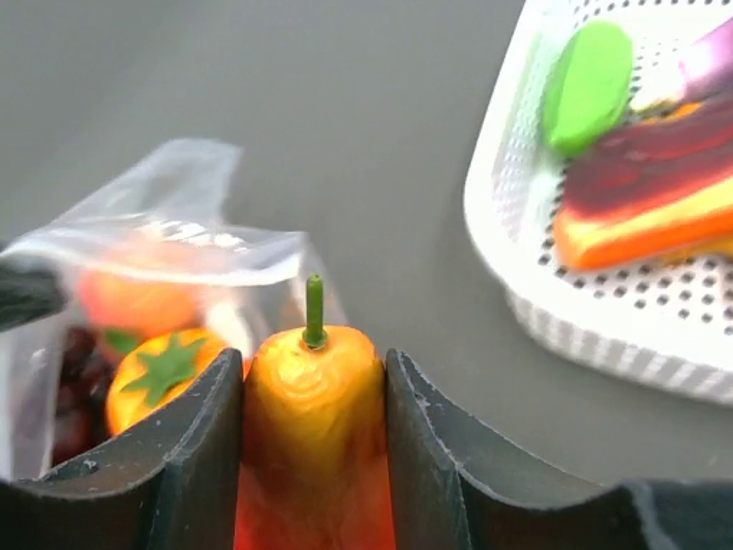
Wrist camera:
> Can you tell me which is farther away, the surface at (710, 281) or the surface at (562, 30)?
the surface at (562, 30)
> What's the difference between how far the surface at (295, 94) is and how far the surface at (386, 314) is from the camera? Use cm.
13 centimetres
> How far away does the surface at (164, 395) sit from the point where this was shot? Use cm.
22 centimetres
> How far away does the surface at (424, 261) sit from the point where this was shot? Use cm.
36 centimetres
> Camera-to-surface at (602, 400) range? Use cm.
29 centimetres
